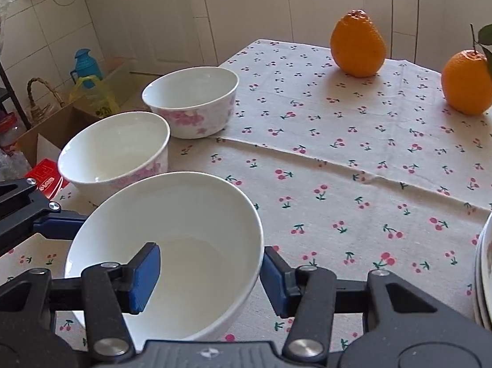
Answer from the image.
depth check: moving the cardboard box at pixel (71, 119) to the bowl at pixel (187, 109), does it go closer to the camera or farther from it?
Closer

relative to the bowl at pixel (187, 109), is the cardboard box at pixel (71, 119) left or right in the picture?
Left

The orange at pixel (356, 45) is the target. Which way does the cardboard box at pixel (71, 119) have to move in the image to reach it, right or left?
Right

